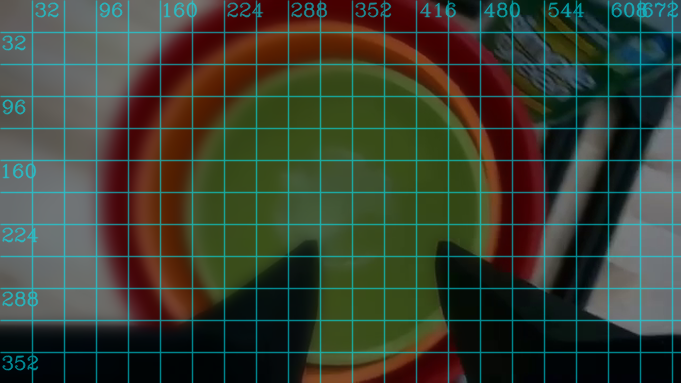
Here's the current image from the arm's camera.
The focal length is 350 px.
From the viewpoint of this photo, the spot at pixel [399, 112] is 9.1 in away.
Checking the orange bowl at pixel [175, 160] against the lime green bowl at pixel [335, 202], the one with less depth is the orange bowl.
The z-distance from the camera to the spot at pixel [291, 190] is 10.5 in.
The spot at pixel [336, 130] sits 10.0 in from the camera.
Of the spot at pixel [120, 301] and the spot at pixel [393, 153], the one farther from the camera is the spot at pixel [120, 301].
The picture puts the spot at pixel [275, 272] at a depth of 3.1 in.
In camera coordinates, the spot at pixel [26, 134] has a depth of 12.1 in.
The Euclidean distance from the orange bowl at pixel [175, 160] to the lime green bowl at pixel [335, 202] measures 4.6 in.
